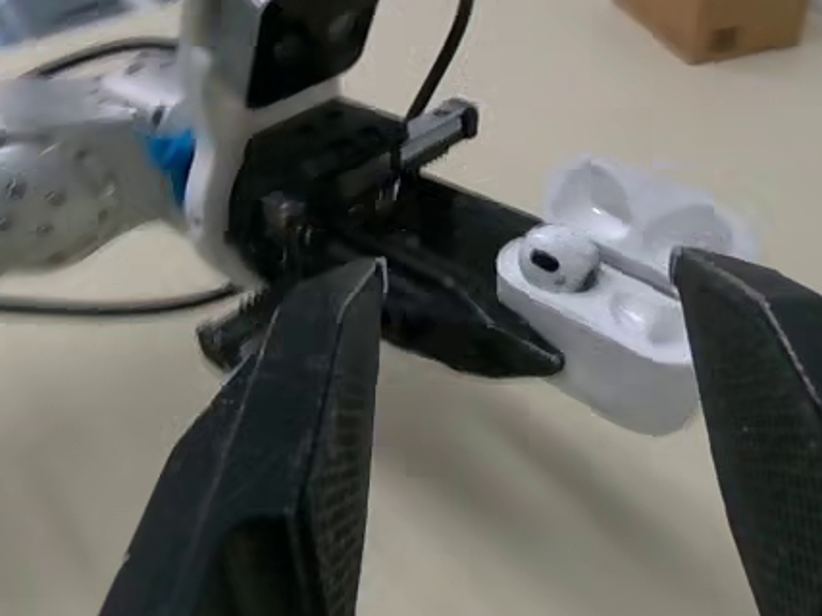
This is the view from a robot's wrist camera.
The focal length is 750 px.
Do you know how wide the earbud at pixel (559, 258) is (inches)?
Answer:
0.7in
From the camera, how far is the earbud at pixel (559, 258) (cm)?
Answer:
16.4cm
